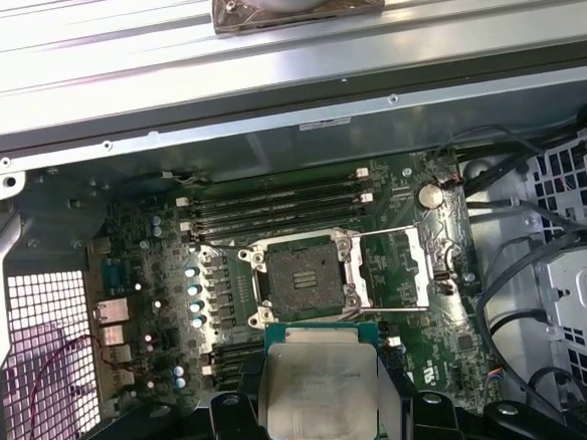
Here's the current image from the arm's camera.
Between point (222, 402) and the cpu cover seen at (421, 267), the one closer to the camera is point (222, 402).
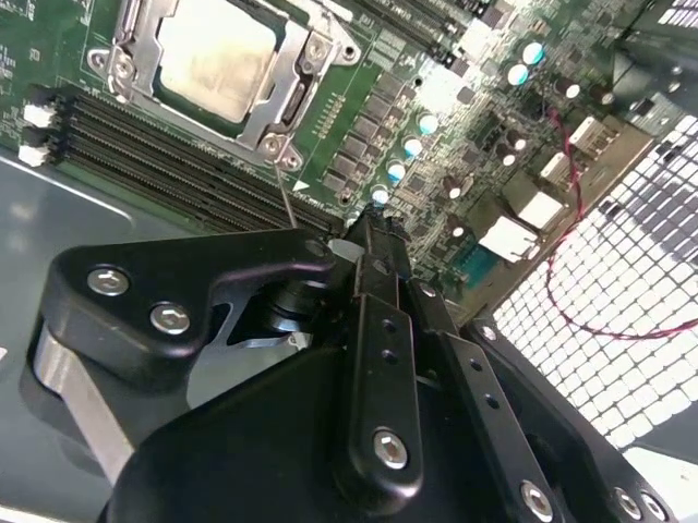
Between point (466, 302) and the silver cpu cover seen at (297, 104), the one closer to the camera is the silver cpu cover seen at (297, 104).
